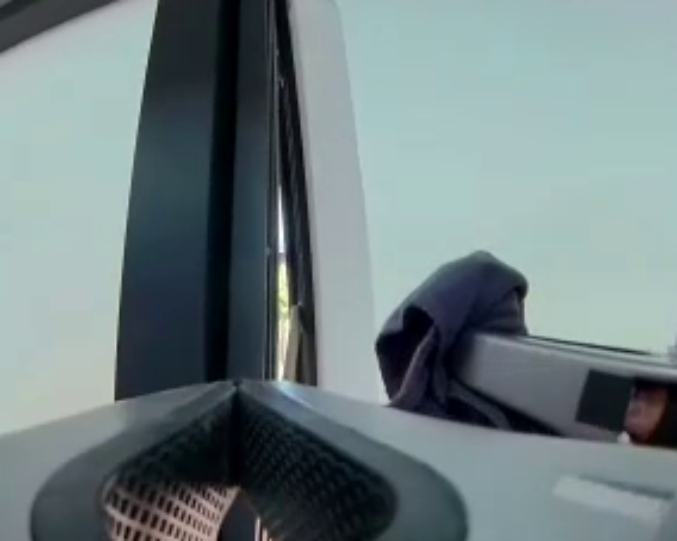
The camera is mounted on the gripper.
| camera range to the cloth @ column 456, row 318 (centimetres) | 15 |
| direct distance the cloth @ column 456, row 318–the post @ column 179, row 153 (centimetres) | 23 |
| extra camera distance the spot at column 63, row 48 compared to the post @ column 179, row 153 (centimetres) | 19 |
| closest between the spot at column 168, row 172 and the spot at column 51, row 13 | spot at column 168, row 172 |
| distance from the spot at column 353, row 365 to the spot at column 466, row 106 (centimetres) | 39 |
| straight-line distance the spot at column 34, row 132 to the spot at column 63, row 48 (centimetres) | 17 |
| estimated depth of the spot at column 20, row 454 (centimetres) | 6 |
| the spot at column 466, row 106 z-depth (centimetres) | 46 |
